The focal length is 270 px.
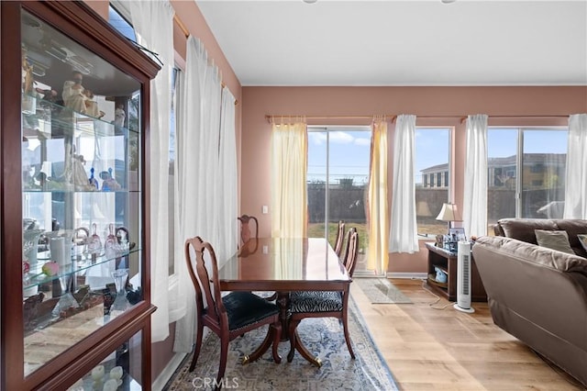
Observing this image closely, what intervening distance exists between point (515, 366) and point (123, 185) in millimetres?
2827

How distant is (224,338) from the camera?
1670mm

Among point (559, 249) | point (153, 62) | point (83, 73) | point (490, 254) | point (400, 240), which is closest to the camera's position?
point (83, 73)

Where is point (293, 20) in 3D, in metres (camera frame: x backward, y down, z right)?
(-2.50, -1.60, 0.00)

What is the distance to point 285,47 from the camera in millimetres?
2959

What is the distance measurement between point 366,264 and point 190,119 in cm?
316

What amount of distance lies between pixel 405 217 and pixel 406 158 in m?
0.85

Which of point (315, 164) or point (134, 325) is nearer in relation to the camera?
point (134, 325)

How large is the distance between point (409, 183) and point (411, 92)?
1.34 m

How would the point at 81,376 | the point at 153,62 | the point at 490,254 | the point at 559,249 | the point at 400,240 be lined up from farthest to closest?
the point at 400,240, the point at 559,249, the point at 490,254, the point at 153,62, the point at 81,376

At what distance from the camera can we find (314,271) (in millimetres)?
1907

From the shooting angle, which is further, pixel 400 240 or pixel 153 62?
pixel 400 240

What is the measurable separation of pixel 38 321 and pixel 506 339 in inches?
126

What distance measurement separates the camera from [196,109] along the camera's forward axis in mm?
2086

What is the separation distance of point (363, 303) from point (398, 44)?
285 centimetres

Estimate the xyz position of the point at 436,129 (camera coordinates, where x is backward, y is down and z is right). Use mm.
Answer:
(-4094, -981, 2134)

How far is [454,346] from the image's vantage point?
229cm

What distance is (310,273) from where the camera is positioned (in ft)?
6.04

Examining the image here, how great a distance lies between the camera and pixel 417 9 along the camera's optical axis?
234 centimetres

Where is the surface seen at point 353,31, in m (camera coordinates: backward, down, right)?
(-2.66, -1.59, 0.58)

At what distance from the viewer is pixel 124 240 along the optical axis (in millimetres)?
1101

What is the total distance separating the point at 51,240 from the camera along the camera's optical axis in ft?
2.75

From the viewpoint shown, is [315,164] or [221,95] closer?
[221,95]
